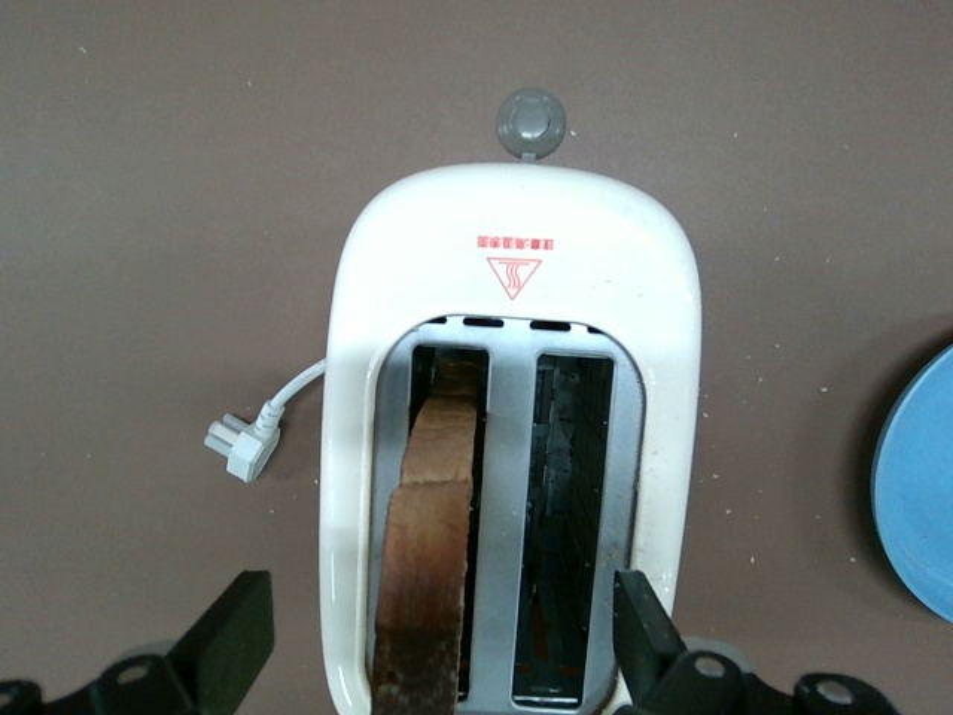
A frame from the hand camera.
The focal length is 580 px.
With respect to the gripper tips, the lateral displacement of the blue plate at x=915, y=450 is 271 mm to the right.
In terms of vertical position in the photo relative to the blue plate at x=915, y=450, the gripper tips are further down.
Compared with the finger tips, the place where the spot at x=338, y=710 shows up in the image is lower.
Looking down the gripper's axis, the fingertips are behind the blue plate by 181 mm.
